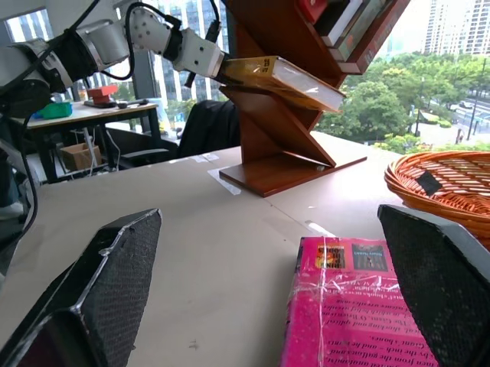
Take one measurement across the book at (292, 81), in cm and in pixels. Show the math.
Actual span ~ 20.6 cm
Opposite edges: (226, 62), (344, 97)
Apparent span = sqrt((344 - 226)**2 + (97 - 62)**2) = 123 px
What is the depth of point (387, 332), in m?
0.22
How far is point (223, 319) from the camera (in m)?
0.28
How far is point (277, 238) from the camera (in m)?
0.41
